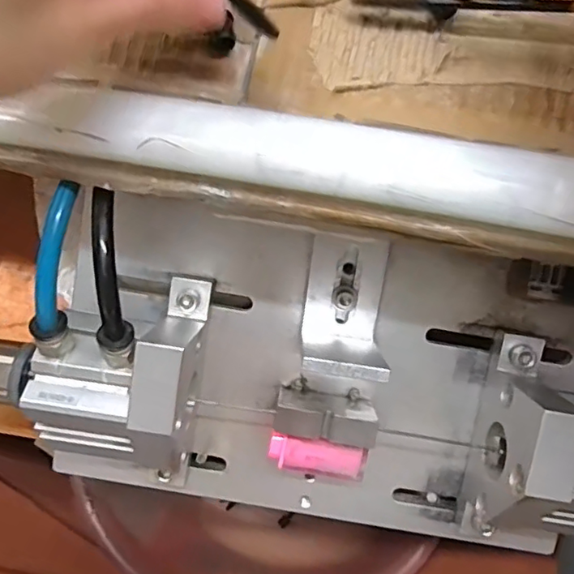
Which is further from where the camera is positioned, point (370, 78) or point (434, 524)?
point (434, 524)

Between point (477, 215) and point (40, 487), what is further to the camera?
point (40, 487)

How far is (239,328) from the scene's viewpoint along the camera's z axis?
29.3cm

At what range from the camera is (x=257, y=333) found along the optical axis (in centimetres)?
29.3

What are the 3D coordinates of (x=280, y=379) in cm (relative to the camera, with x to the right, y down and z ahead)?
(-0.4, 4.9, 29.4)

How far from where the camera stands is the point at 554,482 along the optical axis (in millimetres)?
229

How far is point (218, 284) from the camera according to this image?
0.29 m

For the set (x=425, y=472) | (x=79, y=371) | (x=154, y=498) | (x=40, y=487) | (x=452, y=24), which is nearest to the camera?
(x=452, y=24)

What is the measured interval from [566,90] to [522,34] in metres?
0.03

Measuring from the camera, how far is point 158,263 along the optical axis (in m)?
0.29

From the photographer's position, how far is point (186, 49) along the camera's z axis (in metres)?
0.21

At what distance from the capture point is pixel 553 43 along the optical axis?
21.1 centimetres

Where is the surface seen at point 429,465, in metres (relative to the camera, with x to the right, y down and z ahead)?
(0.076, 0.096, 0.300)

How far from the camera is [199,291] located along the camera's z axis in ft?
0.91

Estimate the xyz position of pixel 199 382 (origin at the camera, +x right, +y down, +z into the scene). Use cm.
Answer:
(-4.6, 5.1, 29.6)

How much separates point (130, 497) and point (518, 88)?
0.50m

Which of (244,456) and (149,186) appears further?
(244,456)

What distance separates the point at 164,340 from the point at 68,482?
10.60 inches

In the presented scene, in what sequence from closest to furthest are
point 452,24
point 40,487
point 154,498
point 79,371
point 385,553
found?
point 452,24, point 79,371, point 40,487, point 385,553, point 154,498

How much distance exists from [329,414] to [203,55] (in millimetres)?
167

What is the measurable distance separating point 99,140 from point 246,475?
192 millimetres

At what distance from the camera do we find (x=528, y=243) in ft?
0.66

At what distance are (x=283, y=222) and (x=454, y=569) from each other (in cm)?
37.9
